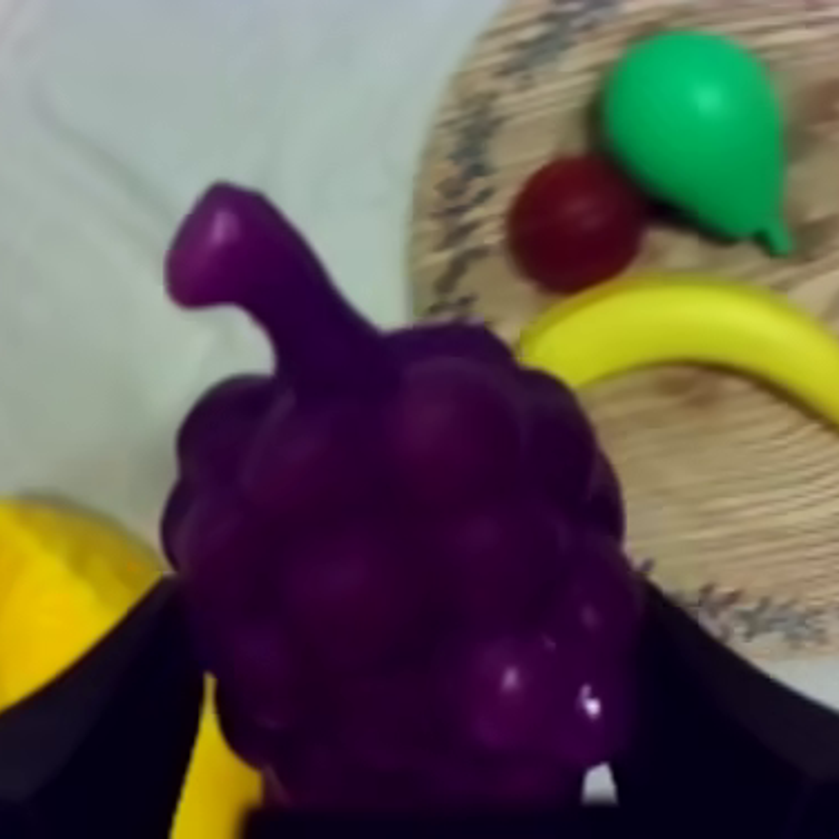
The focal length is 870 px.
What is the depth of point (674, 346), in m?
0.307
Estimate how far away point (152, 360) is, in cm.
40.4
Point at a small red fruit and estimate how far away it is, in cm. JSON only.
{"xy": [576, 217], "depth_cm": 30.8}
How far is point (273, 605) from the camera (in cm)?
10.5
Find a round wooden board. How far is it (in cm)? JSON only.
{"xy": [822, 536], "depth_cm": 32.7}
